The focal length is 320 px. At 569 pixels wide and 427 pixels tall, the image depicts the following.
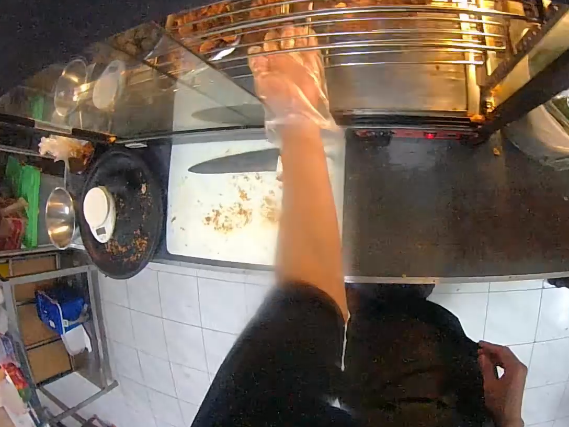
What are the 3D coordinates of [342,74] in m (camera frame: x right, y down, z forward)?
(0.103, -0.264, 0.562)

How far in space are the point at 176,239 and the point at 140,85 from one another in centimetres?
40.5

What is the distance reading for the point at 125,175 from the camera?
818mm

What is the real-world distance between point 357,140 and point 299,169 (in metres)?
0.316

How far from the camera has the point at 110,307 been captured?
1.911 m

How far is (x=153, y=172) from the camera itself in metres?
0.799

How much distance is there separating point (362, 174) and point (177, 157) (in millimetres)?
457

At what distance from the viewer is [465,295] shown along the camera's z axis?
48.94 inches

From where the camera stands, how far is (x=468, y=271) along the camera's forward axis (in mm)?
591

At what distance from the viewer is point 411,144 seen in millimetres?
605

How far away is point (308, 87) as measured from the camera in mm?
395

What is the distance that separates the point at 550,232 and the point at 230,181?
2.413 feet

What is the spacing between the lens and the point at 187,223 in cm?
77.1

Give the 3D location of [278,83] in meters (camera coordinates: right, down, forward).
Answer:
(-0.013, -0.169, 0.397)

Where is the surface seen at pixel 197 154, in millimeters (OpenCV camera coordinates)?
(-216, -139, 756)

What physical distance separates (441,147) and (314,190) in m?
0.376

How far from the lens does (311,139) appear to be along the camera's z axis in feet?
1.268

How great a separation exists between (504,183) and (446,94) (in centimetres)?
24.4
